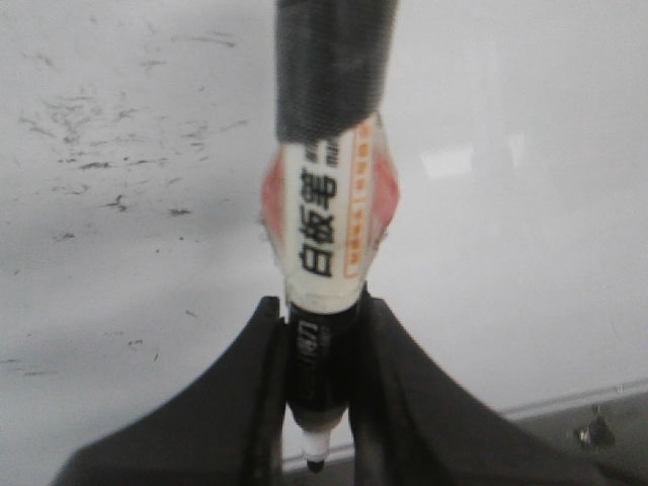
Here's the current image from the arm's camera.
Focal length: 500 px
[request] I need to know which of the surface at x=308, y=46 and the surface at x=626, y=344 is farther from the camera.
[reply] The surface at x=626, y=344.
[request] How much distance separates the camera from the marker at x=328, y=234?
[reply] About 92 millimeters.
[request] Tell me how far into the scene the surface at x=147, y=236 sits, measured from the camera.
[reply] About 181 millimeters.
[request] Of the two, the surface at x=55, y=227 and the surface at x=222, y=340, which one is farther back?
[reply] The surface at x=222, y=340.
